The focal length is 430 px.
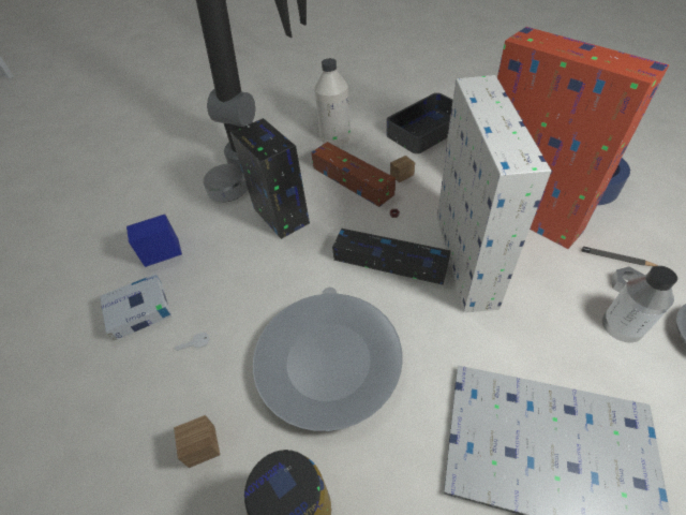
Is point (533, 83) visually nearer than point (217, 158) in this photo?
Yes

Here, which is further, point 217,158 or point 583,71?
point 217,158

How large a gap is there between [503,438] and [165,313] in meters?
0.515

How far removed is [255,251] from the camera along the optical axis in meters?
0.769

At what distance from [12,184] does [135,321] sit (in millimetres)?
562

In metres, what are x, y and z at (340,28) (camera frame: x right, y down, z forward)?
(-0.008, -0.718, 1.357)

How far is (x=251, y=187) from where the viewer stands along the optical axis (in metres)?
0.774

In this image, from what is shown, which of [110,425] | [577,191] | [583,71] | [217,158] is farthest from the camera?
[217,158]

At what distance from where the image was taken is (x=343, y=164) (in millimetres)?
842

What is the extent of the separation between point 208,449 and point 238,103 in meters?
0.596

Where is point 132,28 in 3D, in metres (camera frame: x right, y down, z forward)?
(-0.717, -0.779, 1.472)

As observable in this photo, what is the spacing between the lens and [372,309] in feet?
2.132

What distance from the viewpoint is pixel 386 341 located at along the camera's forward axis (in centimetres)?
61.9

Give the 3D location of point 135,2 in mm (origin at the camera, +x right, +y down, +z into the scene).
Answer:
(-783, -961, 1633)

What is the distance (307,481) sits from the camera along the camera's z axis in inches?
16.73

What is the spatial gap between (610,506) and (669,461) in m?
0.102

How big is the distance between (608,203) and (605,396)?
39.0 centimetres

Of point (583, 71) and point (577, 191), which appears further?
point (577, 191)

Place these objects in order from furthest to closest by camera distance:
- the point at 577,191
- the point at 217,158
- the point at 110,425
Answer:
1. the point at 217,158
2. the point at 577,191
3. the point at 110,425

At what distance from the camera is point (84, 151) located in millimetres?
1010

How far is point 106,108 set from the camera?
1132 mm

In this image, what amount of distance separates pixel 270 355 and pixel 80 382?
10.99 inches

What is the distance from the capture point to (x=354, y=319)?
2.143 feet
